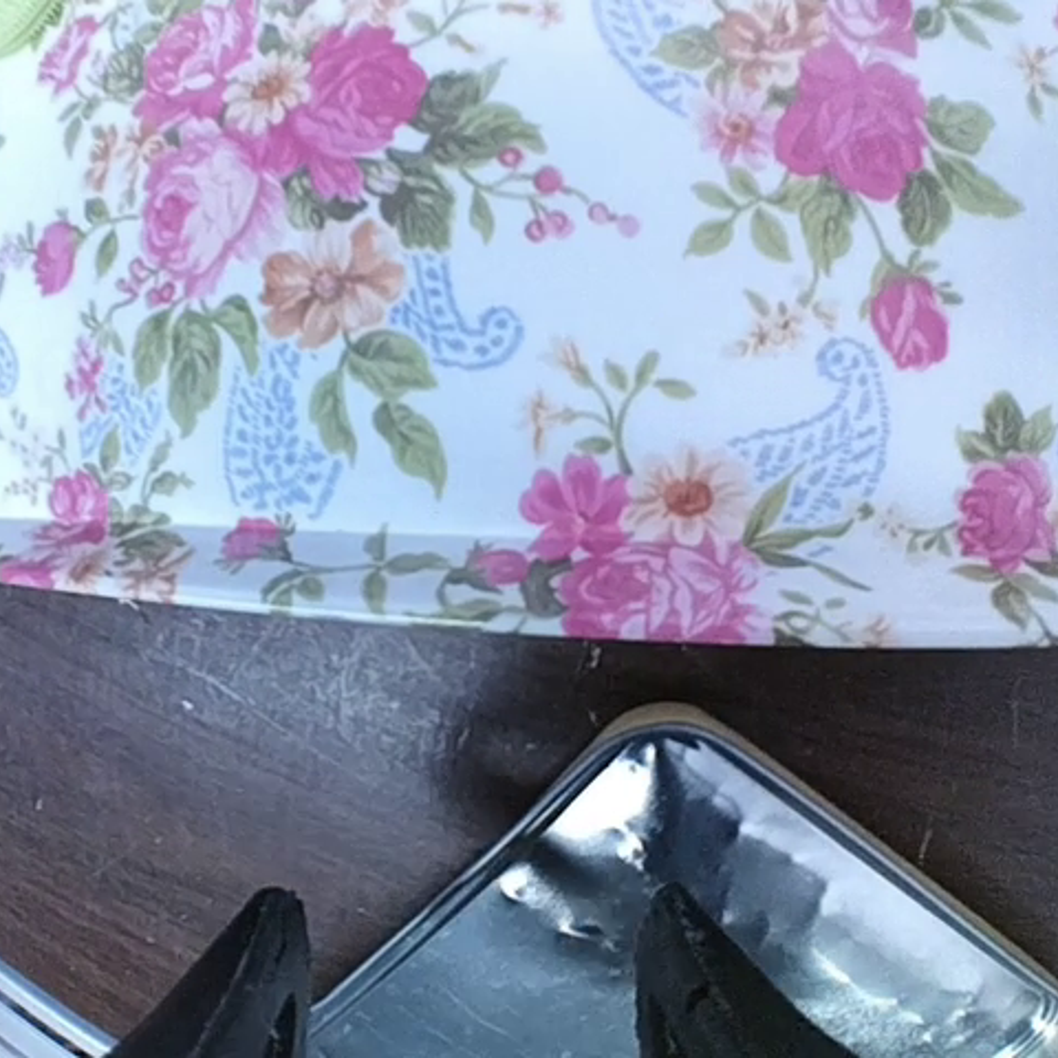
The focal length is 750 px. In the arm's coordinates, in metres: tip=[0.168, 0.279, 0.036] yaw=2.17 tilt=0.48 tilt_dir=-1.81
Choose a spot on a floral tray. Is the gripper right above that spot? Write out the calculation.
Floral tray: at (699, 320)
Where the gripper would land: (511, 858)
Error right in the picture ≈ 0.028 m
Error up in the picture ≈ 0.082 m
Picture right, in the arm's axes = (cos(yaw), sin(yaw)) = (cos(2.17), sin(2.17)) = (-0.564, 0.826)
Picture up, in the arm's axes = (-sin(yaw), cos(yaw)) = (-0.826, -0.564)
Move = error right · picture right + error up · picture up = 0.028 · (-0.564, 0.826) + 0.082 · (-0.826, -0.564) = (-0.084, -0.023) m
Target = tip + move = (0.168, 0.279) + (-0.084, -0.023) = (0.084, 0.256) m
Distance to move = √((-0.084)² + (-0.023)²) = 0.087 m
Lined up (within 0.02 m)? 0.087 ≥ 0.02, so no
